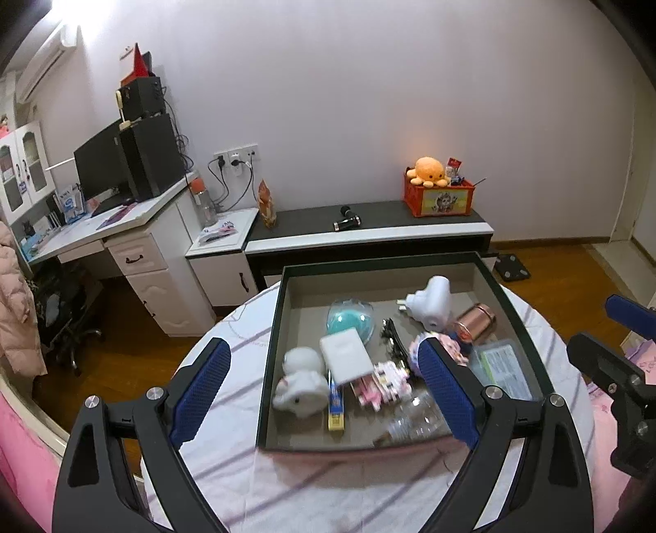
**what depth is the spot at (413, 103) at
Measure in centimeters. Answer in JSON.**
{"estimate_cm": 100.0}

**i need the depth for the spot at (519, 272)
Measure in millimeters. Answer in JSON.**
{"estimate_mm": 1291}

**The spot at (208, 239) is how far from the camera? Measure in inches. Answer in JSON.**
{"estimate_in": 44.4}

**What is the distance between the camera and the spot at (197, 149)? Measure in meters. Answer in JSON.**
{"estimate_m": 1.116}

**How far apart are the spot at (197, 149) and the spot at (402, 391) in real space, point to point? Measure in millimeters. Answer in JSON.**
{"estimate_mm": 1390}

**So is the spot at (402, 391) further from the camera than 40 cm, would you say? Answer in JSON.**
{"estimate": false}

